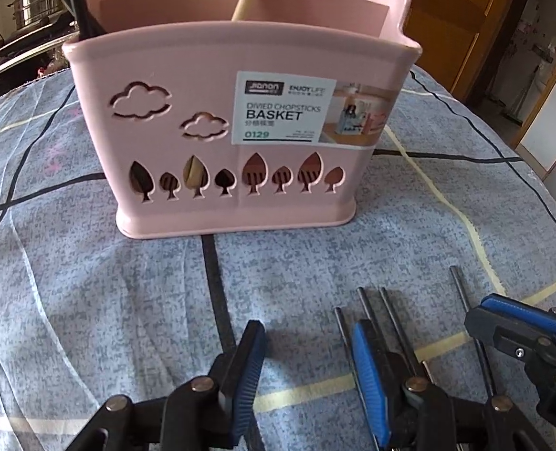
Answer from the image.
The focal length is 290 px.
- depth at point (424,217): 181 mm.
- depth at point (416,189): 203 mm.
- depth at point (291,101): 111 mm.
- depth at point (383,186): 201 mm.
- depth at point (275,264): 148 mm.
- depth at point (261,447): 92 mm.
